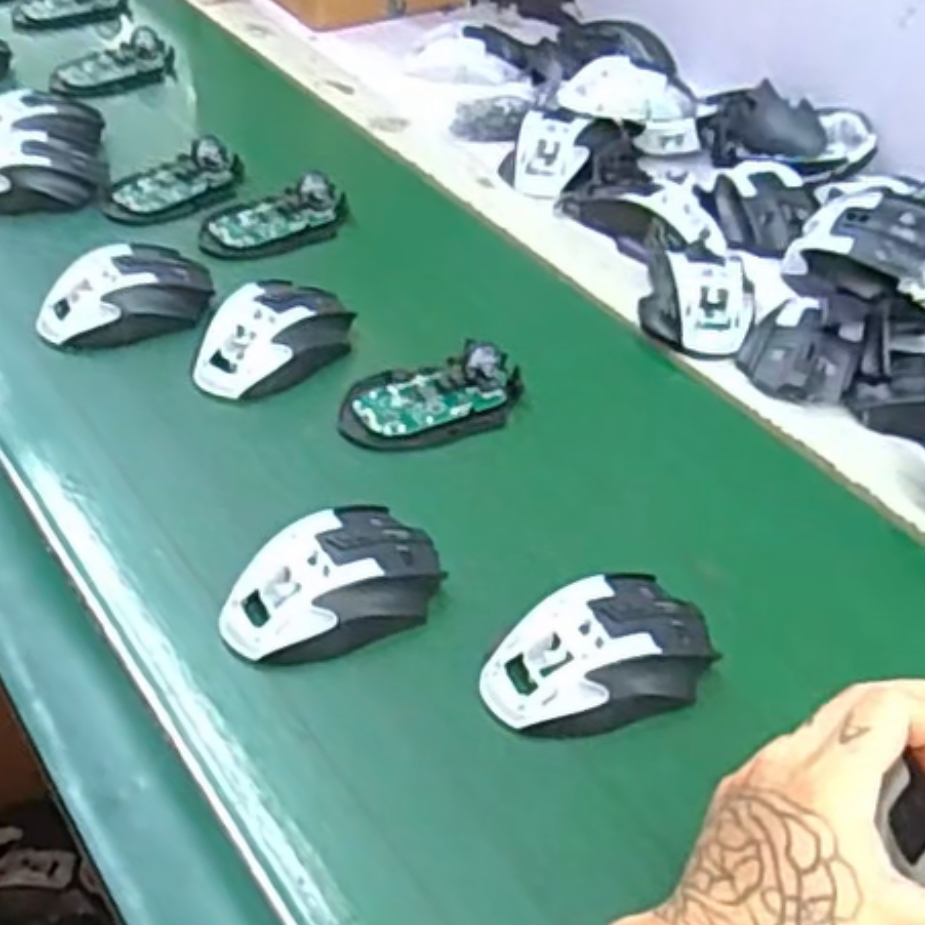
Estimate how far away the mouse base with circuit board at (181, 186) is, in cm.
89.6
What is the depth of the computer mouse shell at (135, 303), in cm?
77.5
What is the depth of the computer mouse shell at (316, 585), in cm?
58.6
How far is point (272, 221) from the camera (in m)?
0.84
